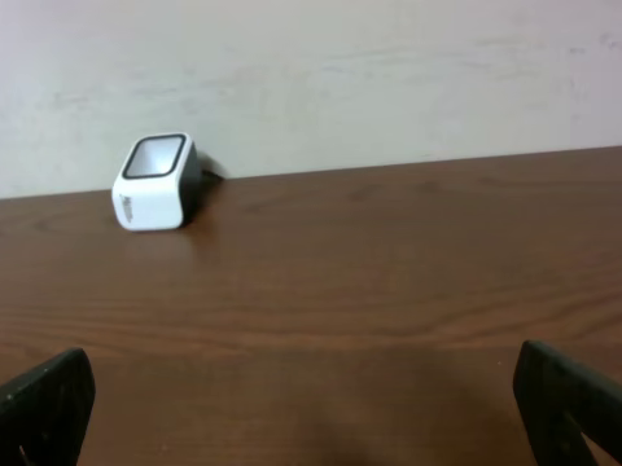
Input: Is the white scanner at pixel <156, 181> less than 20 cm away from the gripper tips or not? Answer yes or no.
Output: no
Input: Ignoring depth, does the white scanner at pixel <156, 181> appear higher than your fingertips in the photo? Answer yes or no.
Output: yes
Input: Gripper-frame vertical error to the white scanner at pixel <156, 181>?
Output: 8.0 cm down
